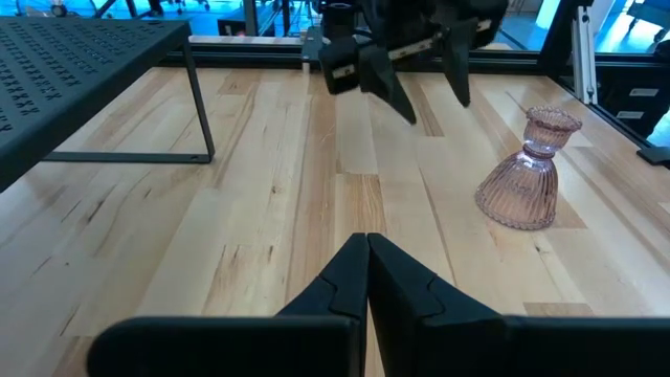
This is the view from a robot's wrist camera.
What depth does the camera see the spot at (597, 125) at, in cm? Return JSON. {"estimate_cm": 46.0}
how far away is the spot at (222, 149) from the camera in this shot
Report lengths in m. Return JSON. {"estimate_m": 0.396}
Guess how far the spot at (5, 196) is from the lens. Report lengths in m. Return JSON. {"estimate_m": 0.323}
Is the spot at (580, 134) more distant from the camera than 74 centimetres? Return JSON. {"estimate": false}
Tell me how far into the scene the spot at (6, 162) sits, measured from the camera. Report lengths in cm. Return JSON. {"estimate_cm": 12.9}
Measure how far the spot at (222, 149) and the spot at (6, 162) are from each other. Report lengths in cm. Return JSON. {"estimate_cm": 27.0}
